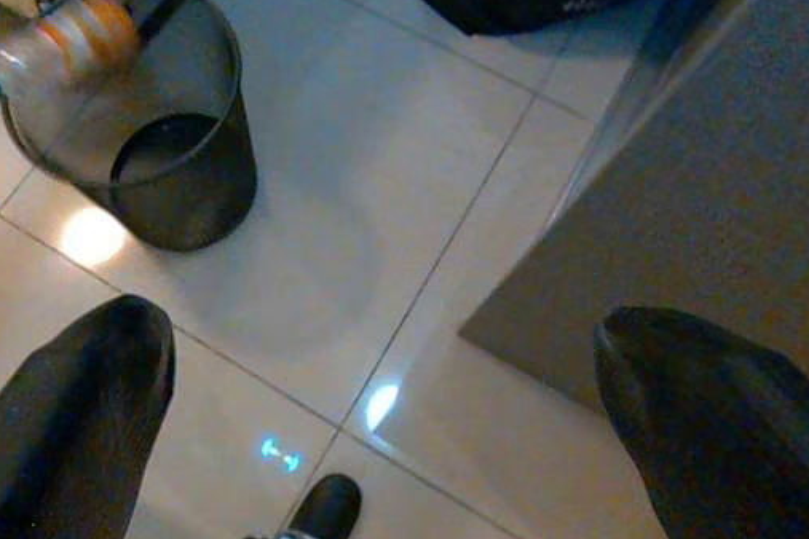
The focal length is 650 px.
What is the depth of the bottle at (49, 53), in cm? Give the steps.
Actual span ~ 6.3 cm
Opposite edges: (37, 21), (61, 83)
Apparent span = sqrt((61 - 37)**2 + (83 - 21)**2) = 66 px
Distance from the camera = focal length * actual span / apparent span = 650 * 6.3 / 66 = 62.0 cm
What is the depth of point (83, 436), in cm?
6.9
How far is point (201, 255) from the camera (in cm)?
81.9
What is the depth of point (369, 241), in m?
0.82
